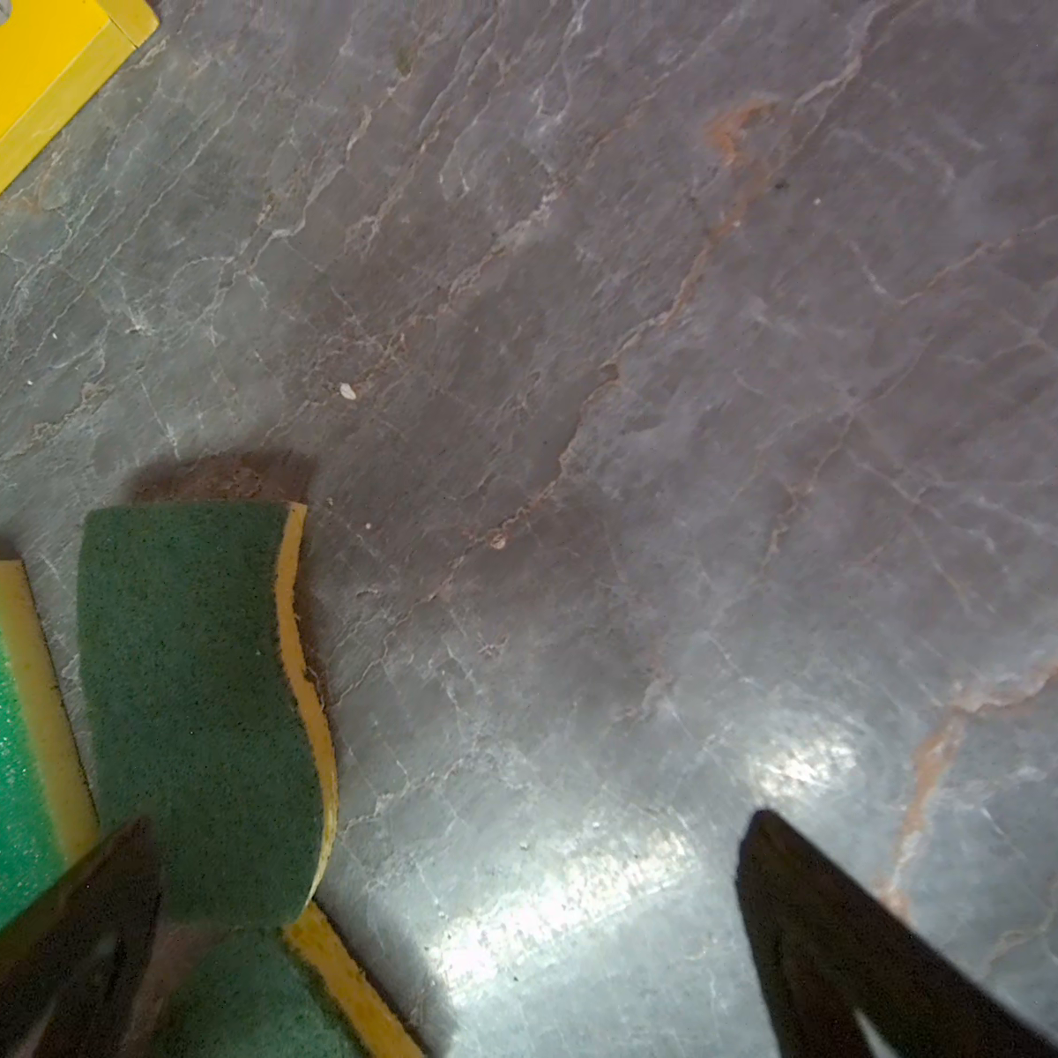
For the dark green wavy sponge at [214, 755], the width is 6.5 centimetres.
